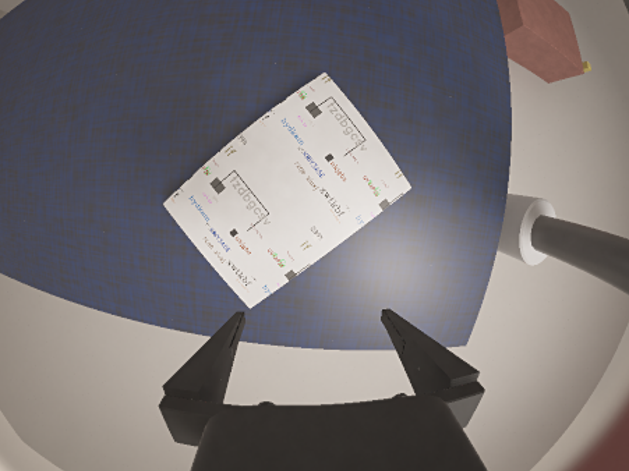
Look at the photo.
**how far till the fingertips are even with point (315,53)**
13.0 cm from the fingertips.

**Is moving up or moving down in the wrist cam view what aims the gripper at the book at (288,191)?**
Up, as the camera sees it.

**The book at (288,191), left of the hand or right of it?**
From what I can see, left.

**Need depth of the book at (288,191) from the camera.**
23.1 cm or so.

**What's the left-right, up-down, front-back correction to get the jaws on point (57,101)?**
32.9 cm to the left, 20.4 cm up and 13.0 cm forward to get there.

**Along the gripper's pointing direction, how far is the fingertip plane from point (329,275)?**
Estimated 13.4 cm.

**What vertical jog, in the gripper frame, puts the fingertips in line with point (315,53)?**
Nudge it 20.3 cm up.

